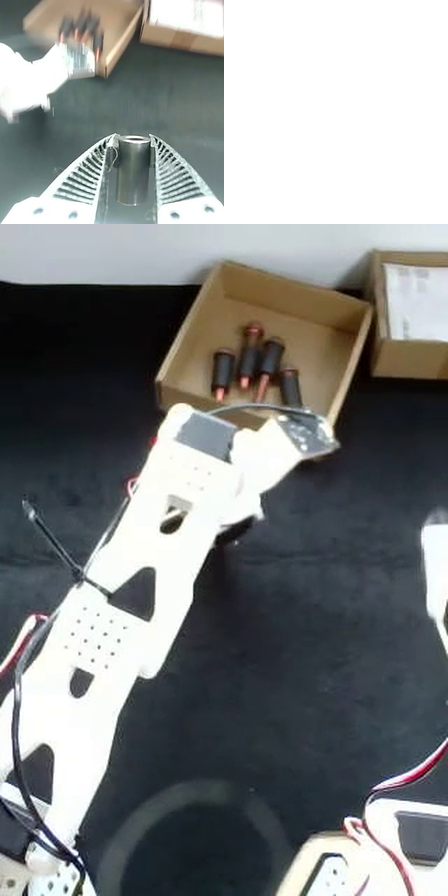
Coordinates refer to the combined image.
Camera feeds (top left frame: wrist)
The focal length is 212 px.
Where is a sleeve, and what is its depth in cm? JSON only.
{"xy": [134, 173], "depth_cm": 12.2}
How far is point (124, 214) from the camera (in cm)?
30.4
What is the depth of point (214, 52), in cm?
44.9
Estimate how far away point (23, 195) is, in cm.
29.6
